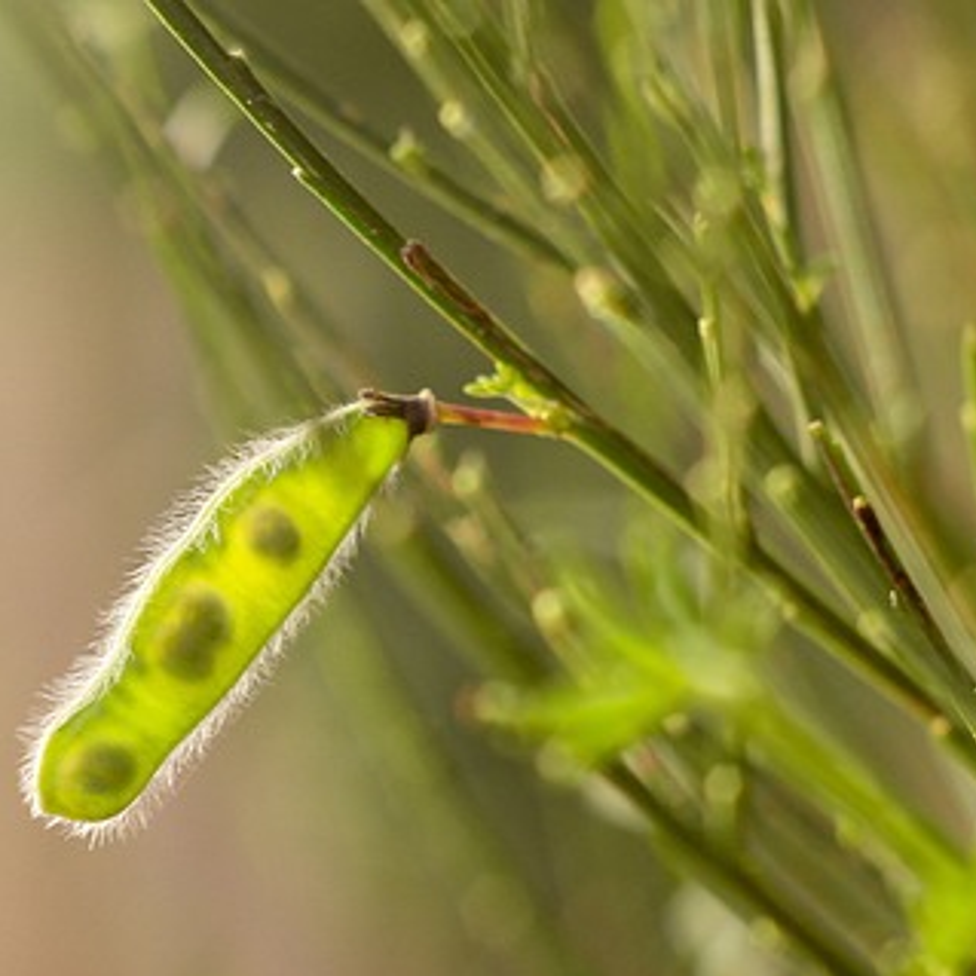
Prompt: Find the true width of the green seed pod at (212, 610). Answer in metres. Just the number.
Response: 0.009

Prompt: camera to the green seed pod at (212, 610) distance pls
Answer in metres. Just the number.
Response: 0.163

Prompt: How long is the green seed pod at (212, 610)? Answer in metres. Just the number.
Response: 0.030

